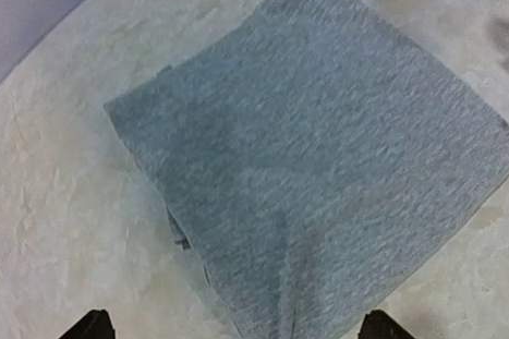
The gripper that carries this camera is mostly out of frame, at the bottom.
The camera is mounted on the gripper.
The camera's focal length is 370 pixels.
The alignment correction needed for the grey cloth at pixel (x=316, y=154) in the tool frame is 53 millimeters to the right and 22 millimeters down.
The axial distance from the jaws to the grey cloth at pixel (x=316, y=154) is 155 millimeters.
